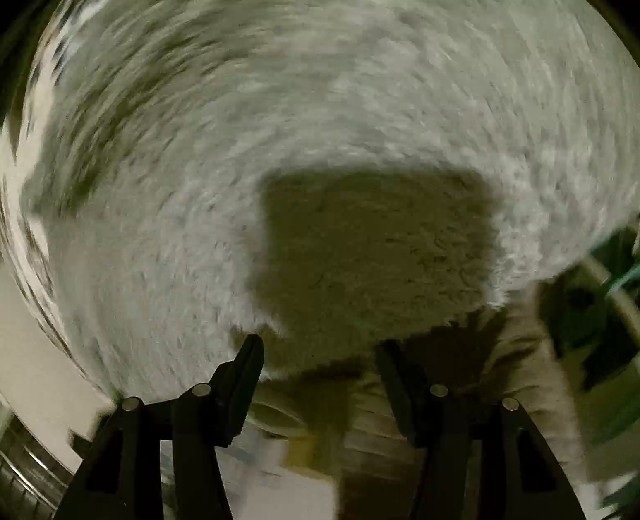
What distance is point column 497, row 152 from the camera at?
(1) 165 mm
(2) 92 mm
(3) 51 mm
2
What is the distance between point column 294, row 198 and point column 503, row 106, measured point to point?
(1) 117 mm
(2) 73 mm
1
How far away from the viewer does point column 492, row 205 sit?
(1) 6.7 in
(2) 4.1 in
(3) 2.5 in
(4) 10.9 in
2
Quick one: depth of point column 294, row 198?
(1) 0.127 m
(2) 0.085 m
1
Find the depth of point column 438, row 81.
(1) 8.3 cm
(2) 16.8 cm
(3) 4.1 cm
1
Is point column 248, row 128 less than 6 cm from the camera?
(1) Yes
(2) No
2
